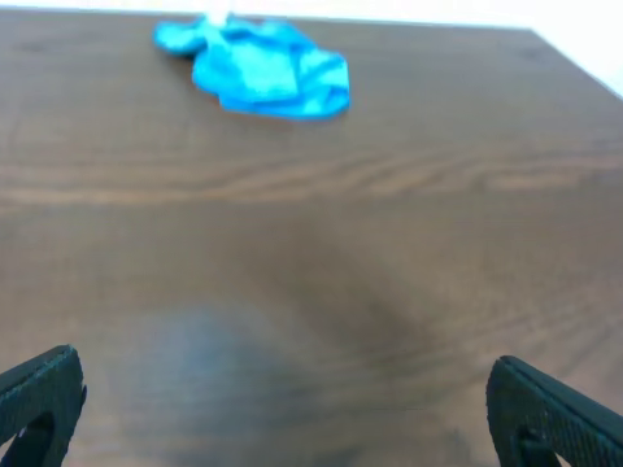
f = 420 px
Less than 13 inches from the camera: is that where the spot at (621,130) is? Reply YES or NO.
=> NO.
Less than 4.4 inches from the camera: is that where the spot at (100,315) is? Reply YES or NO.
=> NO.
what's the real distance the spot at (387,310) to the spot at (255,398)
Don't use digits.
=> Four inches.
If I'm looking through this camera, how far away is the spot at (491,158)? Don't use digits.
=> Sixteen inches.
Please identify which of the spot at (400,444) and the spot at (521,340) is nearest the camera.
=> The spot at (400,444).
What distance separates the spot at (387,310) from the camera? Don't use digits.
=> Eleven inches.
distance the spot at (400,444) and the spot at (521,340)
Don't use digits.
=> Four inches.
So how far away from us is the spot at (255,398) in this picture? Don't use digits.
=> Nine inches.
